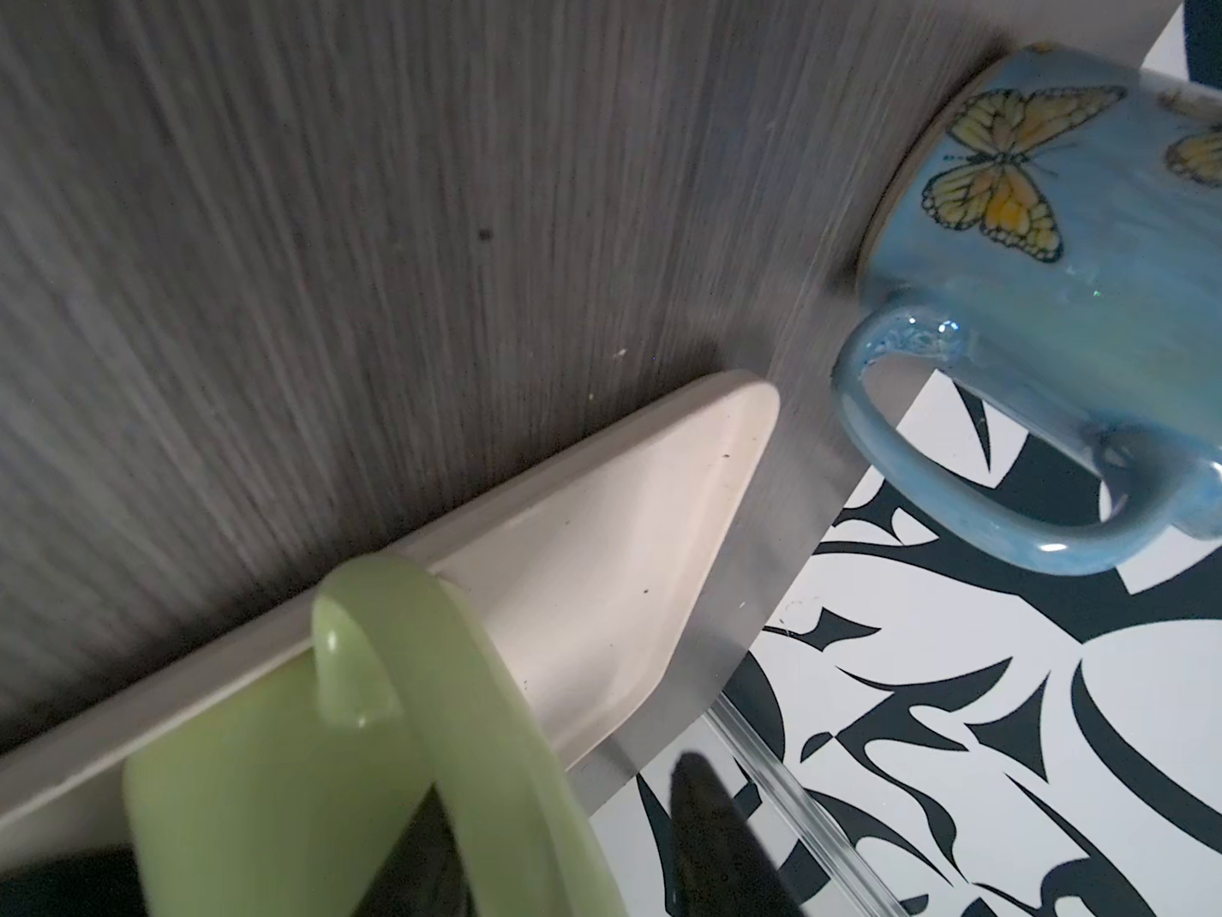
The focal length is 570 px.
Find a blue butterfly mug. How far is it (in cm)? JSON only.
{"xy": [1119, 256], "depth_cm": 13.6}
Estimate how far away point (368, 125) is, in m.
0.07
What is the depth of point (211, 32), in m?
0.06
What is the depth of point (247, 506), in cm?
10.0
